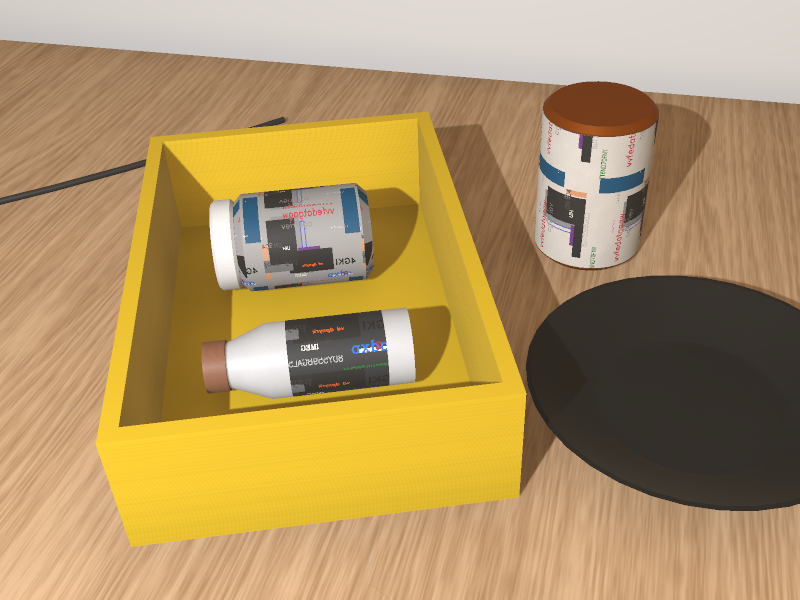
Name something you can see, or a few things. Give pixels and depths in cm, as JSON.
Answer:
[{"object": "bottle", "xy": [314, 355], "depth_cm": 51.3}, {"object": "jar", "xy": [292, 237], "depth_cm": 58.2}]

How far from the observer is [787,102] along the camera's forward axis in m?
0.822

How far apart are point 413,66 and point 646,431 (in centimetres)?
50.8

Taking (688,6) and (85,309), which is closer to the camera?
(85,309)

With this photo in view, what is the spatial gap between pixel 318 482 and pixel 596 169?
0.271 meters

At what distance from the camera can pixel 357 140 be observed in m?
0.665

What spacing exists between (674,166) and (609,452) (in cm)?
33.6

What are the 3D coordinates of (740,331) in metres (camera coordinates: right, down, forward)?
(0.209, 0.019, 0.561)

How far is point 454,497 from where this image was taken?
47.2 cm

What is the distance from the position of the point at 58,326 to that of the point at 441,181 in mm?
270

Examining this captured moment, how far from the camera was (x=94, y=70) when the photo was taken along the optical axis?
0.933 m

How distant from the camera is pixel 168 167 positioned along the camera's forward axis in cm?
65.8

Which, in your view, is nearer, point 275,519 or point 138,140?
point 275,519

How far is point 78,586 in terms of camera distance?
445 mm

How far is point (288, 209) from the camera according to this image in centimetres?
58.6

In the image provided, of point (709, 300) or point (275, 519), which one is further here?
point (709, 300)

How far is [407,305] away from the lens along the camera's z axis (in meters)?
0.605

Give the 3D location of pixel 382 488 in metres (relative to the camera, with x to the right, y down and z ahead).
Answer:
(-0.009, 0.095, 0.460)
